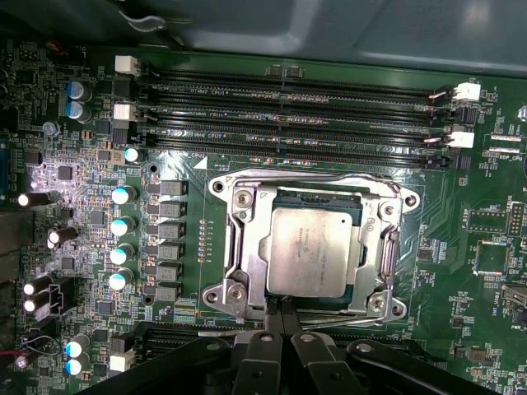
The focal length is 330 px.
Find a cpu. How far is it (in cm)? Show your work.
Pixel: (318, 251)
Opposite edges: (300, 297), (309, 208)
Size in pixels = sqrt((309 - 300)**2 + (297 - 208)**2) = 89 px
Actual size ~ 4.3 cm
Depth = focal length * actual size / size in pixels = 330 * 4.3 / 89 = 15.9 cm
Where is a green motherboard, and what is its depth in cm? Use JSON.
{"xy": [74, 165], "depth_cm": 16.0}
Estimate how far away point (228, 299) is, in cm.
16.2
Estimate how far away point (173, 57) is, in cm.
15.6
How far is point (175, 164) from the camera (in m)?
0.160
